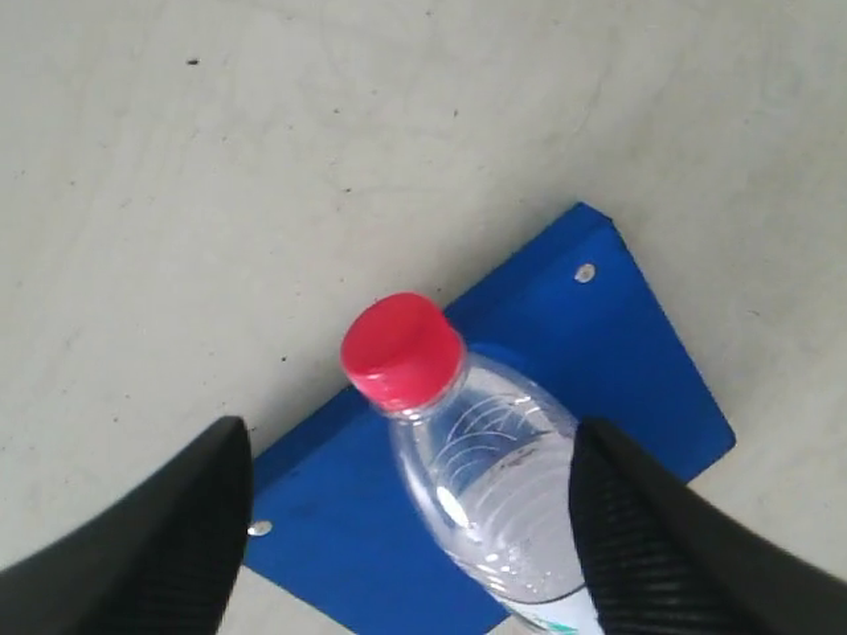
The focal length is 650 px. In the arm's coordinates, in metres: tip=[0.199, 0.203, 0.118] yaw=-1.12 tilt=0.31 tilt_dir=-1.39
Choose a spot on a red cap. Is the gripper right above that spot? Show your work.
Red cap: at (400, 347)
Spot straight below the gripper: (312, 234)
Error right in the picture ≈ 0.012 m
Error up in the picture ≈ -0.009 m
Picture right, in the arm's axes = (cos(yaw), sin(yaw)) = (cos(-1.12), sin(-1.12)) = (0.436, -0.900)
Picture up, in the arm's axes = (-sin(yaw), cos(yaw)) = (0.900, 0.436)
Move = error right × picture right + error up × picture up = 0.012 × (0.436, -0.900) + (-0.009) × (0.900, 0.436) = (-0.003, -0.015) m
New position = tip + move = (0.199, 0.203) + (-0.003, -0.015) = (0.196, 0.188) m
Length of the move = √((-0.003)² + (-0.015)²) = 0.015 m
Lined up (within 0.02 m)? 0.015 < 0.02, so yes
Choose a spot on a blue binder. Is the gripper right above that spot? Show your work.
Blue binder: at (596, 359)
Spot straight below the gripper: (312, 234)
Error right in the picture ≈ 0.106 m
Error up in the picture ≈ -0.052 m
Picture right, in the arm's axes = (cos(yaw), sin(yaw)) = (cos(-1.12), sin(-1.12)) = (0.436, -0.900)
Picture up, in the arm's axes = (-sin(yaw), cos(yaw)) = (0.900, 0.436)
Move = error right × picture right + error up × picture up = 0.106 × (0.436, -0.900) + (-0.052) × (0.900, 0.436) = (-0.001, -0.118) m
New position = tip + move = (0.199, 0.203) + (-0.001, -0.118) = (0.198, 0.085) m
Length of the move = √((-0.001)² + (-0.118)²) = 0.118 m
Lined up (within 0.02 m)? 0.118 ≥ 0.02, so no
